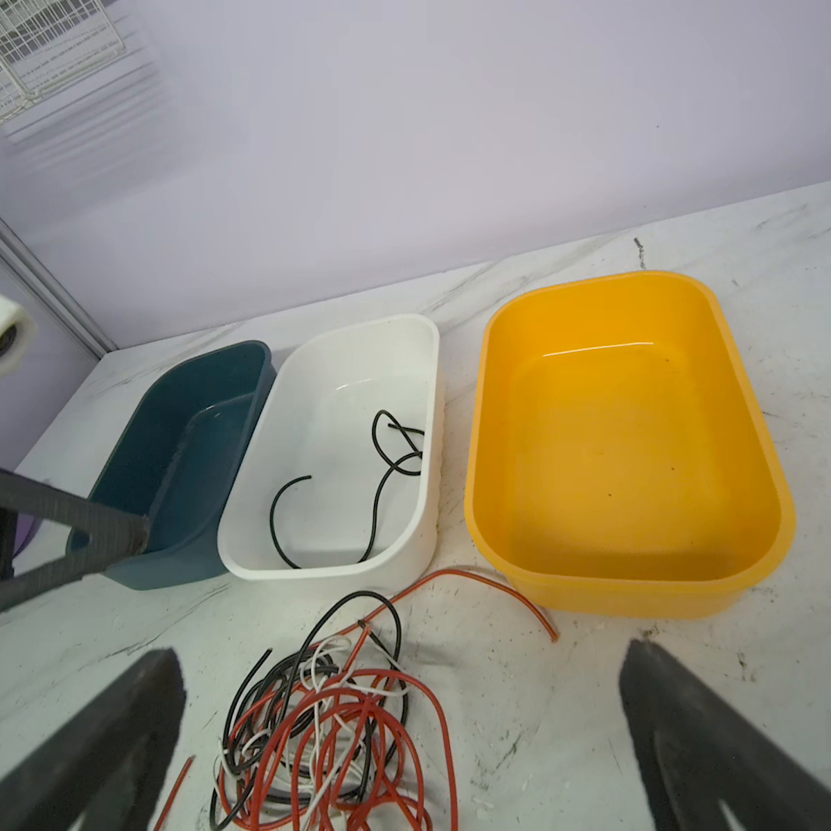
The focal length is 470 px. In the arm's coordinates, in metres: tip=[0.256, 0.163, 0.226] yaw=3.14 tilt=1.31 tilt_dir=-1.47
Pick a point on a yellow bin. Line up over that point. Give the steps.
Yellow bin: at (628, 500)
Where the gripper would land: (553, 826)
Offset right in the picture ≈ 0.091 m
Offset up in the picture ≈ 0.155 m
Picture right, in the arm's axes = (cos(yaw), sin(yaw)) = (cos(3.14), sin(3.14)) = (-1.000, 0.002)
Picture up, in the arm's axes = (-sin(yaw), cos(yaw)) = (-0.002, -1.000)
Move = offset right × picture right + offset up × picture up = 0.091 × (-1.000, 0.002) + 0.155 × (-0.002, -1.000) = (-0.091, -0.155) m
New position = tip + move = (0.256, 0.163) + (-0.091, -0.155) = (0.165, 0.008) m
Distance to move = √((-0.091)² + (-0.155)²) = 0.180 m
Already lined up (within 0.02 m)? 0.180 ≥ 0.02, so no
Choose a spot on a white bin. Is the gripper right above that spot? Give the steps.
White bin: at (365, 368)
Where the gripper would land: (553, 826)
Offset right in the picture ≈ -0.100 m
Offset up in the picture ≈ 0.343 m
Picture right, in the arm's axes = (cos(yaw), sin(yaw)) = (cos(3.14), sin(3.14)) = (-1.000, 0.002)
Picture up, in the arm's axes = (-sin(yaw), cos(yaw)) = (-0.002, -1.000)
Move = offset right × picture right + offset up × picture up = -0.100 × (-1.000, 0.002) + 0.343 × (-0.002, -1.000) = (0.099, -0.343) m
New position = tip + move = (0.256, 0.163) + (0.099, -0.343) = (0.355, -0.180) m
Distance to move = √(0.099² + (-0.343)²) = 0.357 m
Lined up (within 0.02 m)? 0.357 ≥ 0.02, so no
